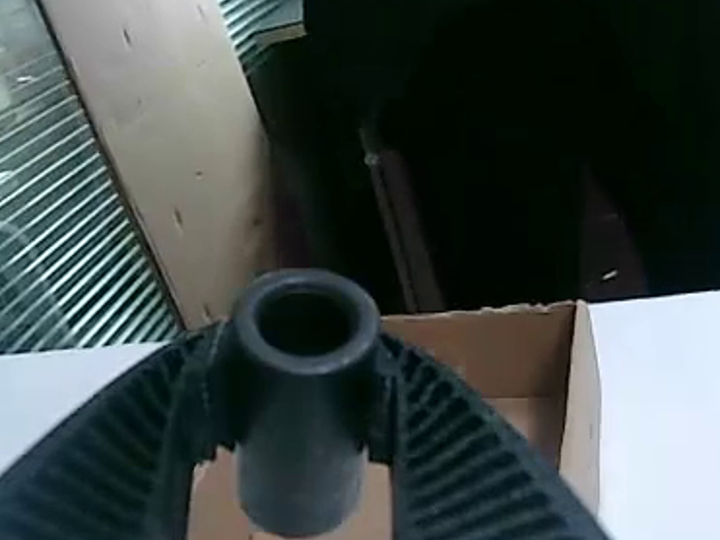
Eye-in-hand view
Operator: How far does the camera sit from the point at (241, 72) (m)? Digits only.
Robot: 1.44
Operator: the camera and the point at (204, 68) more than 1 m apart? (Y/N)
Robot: Y
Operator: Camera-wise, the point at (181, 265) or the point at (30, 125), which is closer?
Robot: point at (30, 125)
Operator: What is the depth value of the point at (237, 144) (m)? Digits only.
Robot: 1.40
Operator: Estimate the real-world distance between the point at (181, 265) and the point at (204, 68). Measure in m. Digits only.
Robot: 0.32
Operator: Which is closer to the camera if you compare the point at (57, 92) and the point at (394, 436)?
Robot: point at (394, 436)
